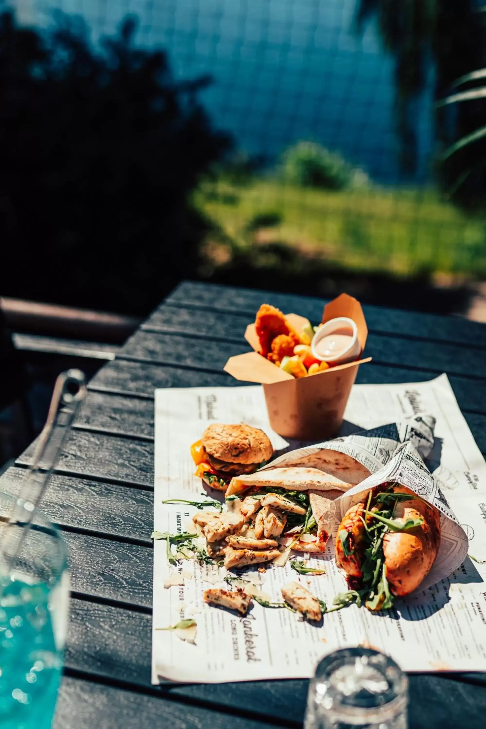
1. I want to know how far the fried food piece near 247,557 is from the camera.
The fried food piece near 247,557 sits about 103.0 cm away.
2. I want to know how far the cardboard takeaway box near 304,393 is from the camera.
The cardboard takeaway box near 304,393 sits about 120.6 cm away.
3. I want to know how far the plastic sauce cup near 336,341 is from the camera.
The plastic sauce cup near 336,341 sits about 122.6 cm away.
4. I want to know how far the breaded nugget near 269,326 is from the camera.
The breaded nugget near 269,326 sits about 123.0 cm away.
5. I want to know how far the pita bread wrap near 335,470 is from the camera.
The pita bread wrap near 335,470 sits about 112.1 cm away.
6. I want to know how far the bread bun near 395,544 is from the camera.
The bread bun near 395,544 sits about 99.5 cm away.
